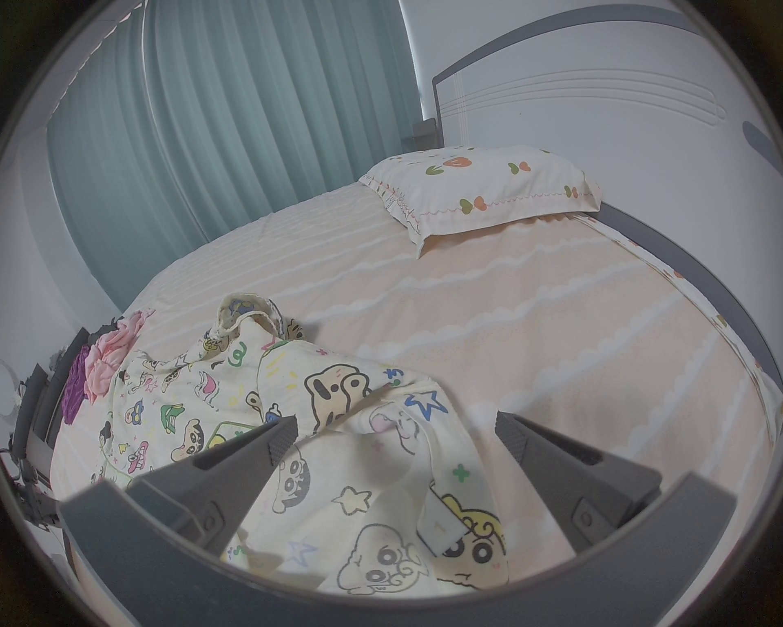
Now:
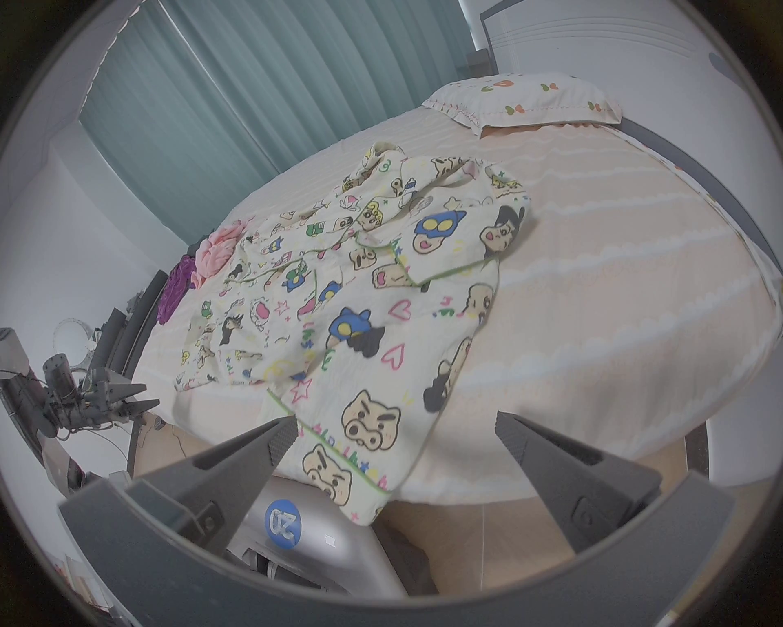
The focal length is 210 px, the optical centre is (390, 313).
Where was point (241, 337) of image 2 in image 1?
out of view
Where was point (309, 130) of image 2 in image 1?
[242, 195]
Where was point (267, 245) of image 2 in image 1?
[131, 406]
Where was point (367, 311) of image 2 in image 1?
out of view
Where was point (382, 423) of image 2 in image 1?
out of view
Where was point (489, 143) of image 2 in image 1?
[432, 267]
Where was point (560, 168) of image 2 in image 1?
[558, 345]
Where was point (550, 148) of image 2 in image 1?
[531, 281]
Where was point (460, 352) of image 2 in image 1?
out of view
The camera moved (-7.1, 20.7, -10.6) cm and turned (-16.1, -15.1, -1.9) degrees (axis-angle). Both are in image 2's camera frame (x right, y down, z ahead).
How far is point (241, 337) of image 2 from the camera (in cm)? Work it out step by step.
Match in image 1: out of view, so can't triangulate
Depth ≈ 25.3 cm
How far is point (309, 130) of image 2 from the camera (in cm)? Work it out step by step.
Match in image 1: (242, 195)
Lens distortion: too large to triangulate
Depth ≈ 114.3 cm
